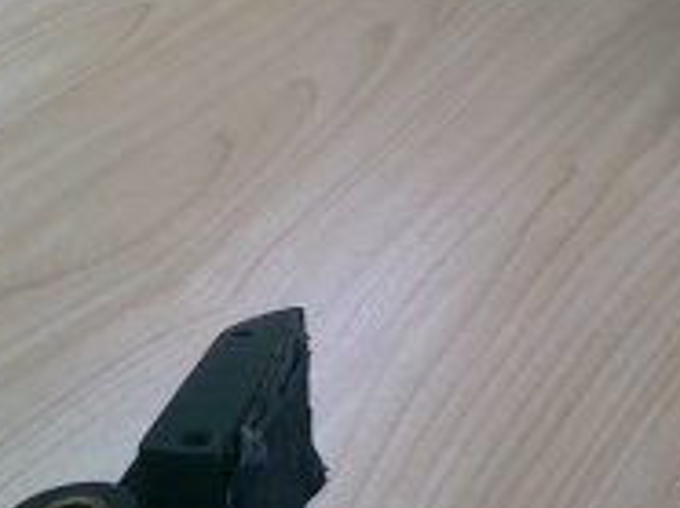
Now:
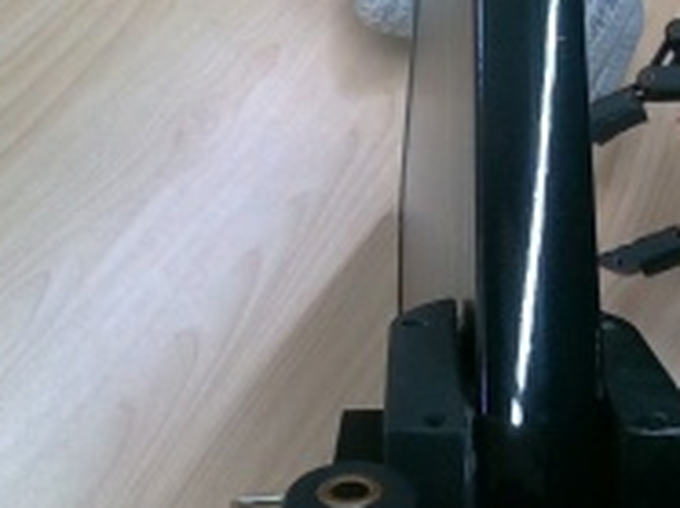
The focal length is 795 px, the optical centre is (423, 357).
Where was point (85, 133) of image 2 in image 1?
out of view
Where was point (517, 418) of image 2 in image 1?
moved
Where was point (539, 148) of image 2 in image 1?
moved
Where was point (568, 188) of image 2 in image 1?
moved
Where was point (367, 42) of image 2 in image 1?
out of view
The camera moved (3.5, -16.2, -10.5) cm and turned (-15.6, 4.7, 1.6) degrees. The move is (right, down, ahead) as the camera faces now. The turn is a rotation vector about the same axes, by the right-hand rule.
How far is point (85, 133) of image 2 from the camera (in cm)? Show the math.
Match in image 1: out of view, so can't triangulate
Estimated depth ≈ 35.9 cm
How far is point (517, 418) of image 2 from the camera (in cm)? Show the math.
Match in image 1: it moved, so can't triangulate
Estimated depth ≈ 8.3 cm
